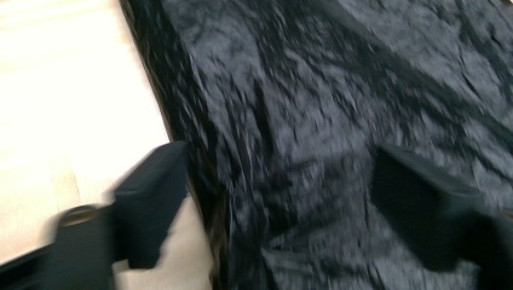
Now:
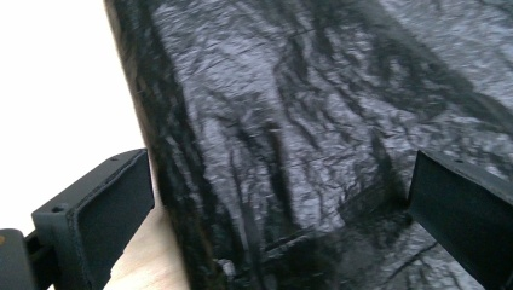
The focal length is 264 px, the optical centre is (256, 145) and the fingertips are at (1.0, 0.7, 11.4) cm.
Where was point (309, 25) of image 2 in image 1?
[282, 16]
